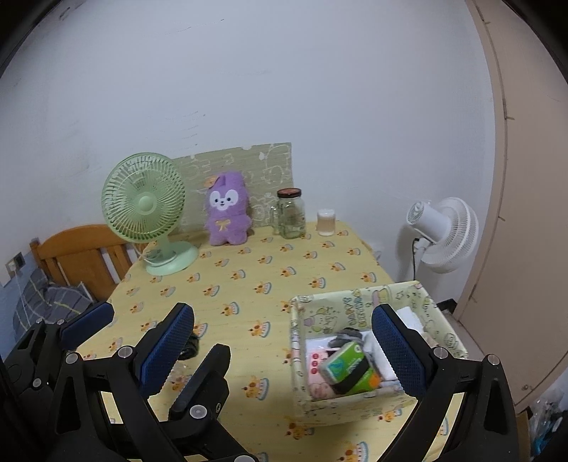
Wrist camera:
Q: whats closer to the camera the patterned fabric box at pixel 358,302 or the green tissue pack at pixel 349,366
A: The green tissue pack
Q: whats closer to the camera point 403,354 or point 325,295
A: Point 403,354
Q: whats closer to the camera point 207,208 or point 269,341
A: Point 269,341
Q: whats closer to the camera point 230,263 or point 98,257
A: Point 230,263
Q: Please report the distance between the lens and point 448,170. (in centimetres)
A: Approximately 70.0 centimetres
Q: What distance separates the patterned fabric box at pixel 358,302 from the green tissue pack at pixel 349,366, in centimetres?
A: Approximately 9.5 centimetres
